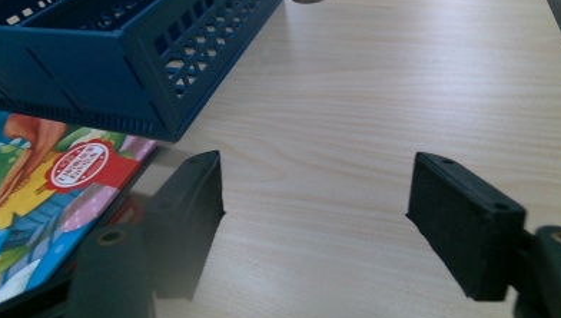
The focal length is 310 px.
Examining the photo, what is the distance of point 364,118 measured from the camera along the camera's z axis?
0.231m

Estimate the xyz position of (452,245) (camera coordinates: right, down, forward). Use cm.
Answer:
(4.5, 2.2, 7.9)

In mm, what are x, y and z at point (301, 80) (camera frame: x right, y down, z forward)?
(18, -68, 270)

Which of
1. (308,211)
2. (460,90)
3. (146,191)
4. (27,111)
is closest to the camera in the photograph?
(308,211)

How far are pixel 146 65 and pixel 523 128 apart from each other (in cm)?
25.3

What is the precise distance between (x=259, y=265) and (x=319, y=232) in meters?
0.038

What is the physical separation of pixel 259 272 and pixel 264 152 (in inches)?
3.36

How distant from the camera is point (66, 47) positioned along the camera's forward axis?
0.194m

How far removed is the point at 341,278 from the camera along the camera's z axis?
16.0 centimetres

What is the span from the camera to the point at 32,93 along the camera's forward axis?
0.253 metres

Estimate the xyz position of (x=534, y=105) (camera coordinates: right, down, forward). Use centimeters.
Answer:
(18.3, -3.9, 21.7)

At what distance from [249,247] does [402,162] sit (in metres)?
0.111

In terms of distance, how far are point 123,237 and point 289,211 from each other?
0.429 feet

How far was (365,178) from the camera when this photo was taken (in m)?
0.197

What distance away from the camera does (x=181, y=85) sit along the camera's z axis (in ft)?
0.795

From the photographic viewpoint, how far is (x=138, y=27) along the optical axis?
0.186 meters

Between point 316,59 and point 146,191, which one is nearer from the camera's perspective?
point 146,191

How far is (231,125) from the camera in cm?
24.4

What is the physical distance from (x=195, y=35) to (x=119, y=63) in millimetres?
71

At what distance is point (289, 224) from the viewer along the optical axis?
184mm

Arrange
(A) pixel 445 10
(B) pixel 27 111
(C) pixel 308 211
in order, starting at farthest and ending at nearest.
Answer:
(A) pixel 445 10, (B) pixel 27 111, (C) pixel 308 211

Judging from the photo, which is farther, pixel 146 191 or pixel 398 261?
pixel 146 191
